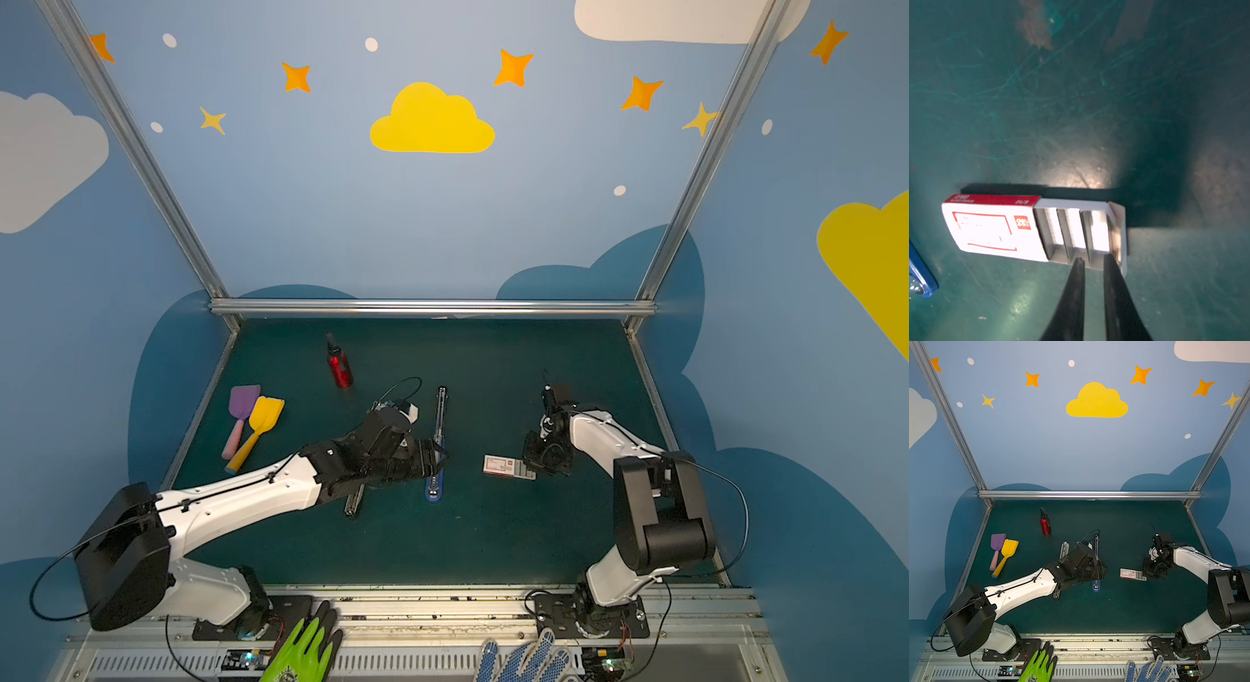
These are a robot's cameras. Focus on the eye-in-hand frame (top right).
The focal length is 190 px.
### Where along the depth axis is point (989, 27), counting from the camera? Roughly is fine.
3 inches

### What's the camera depth reading for the staple box at pixel (990, 227)? Roughly is fine.
5 inches

### Which has the lower depth value, point (961, 282) or the tabletop at pixel (1200, 103)?
The tabletop at pixel (1200, 103)

### Tell me the distance from the viewpoint to point (1134, 102). Roughly is fine.
3 inches

### Tell me how far it is between the staple box at pixel (990, 227) and the tabletop at pixel (1200, 103). Roughly is fine.
5 inches

### Give me the depth of point (1001, 181). Roughly is fine.
5 inches

